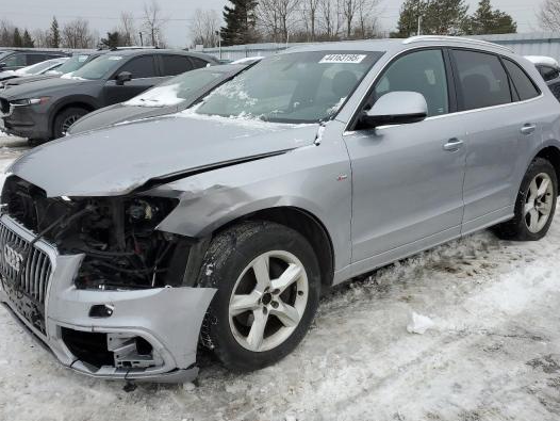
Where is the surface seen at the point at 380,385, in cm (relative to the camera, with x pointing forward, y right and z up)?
(281, 53, -91)

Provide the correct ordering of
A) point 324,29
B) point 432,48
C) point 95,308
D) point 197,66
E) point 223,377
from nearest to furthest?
point 95,308 < point 223,377 < point 432,48 < point 197,66 < point 324,29

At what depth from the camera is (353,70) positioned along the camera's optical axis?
352 cm

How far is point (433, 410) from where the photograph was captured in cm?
261

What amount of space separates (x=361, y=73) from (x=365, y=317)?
5.19ft

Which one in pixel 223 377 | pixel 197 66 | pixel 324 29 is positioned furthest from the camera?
pixel 324 29

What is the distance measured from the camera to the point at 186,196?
2.48m

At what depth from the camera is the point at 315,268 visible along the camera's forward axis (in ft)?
9.95

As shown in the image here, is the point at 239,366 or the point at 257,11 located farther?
the point at 257,11

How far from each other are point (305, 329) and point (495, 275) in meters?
1.93

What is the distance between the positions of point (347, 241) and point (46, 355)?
6.05 feet

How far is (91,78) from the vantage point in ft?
32.0

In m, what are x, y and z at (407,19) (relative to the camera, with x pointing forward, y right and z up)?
(57.56, 13.58, 20.33)

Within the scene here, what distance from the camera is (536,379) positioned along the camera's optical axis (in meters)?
2.86

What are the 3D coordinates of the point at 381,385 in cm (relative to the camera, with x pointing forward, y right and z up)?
(281, 53, -91)

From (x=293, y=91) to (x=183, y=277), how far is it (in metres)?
1.74

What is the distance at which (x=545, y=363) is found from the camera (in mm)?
3009

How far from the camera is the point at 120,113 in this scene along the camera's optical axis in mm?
7245

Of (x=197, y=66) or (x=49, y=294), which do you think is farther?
(x=197, y=66)

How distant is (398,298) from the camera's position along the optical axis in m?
3.78

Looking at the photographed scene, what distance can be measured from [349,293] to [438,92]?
5.18 feet

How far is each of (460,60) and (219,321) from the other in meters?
2.81
